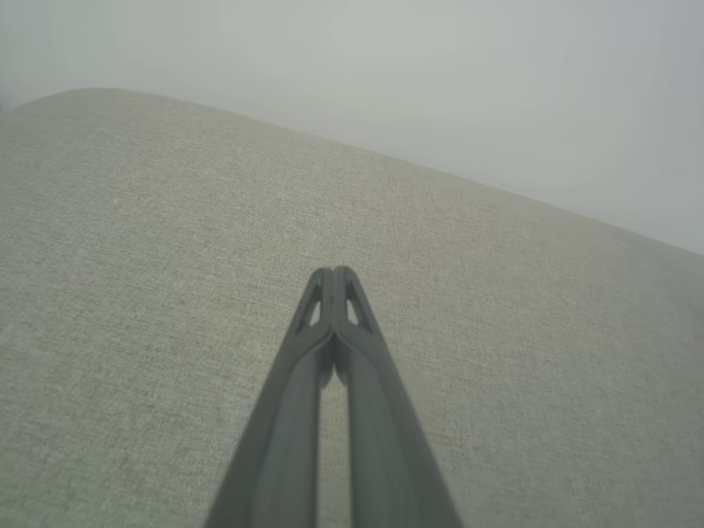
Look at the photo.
Estimate depth: the surface at (581, 469). Report lengths in cm. -> 20.0 cm
Taking the surface at (50, 302) as the reference, how far behind it is the surface at (617, 348) in depth? Report lengths in cm. -> 8.7 cm
camera distance: the surface at (1, 319) less than the surface at (500, 270)? -> yes
From where this photo was taken, how far away is the surface at (479, 143)? Report lengths in cm. -> 61.4 cm
how far between the surface at (581, 469) and the surface at (500, 270)
Report lengths in cm. -> 15.5 cm
Can you measure the surface at (1, 319) to the surface at (50, 302)? Report lengths in cm. -> 2.2 cm
how far between the surface at (479, 143) and the surface at (205, 167)
Report lengths in cm. -> 47.9 cm
Could you estimate how far the surface at (205, 167) is from the camera? Report lengths in cm. -> 31.7 cm
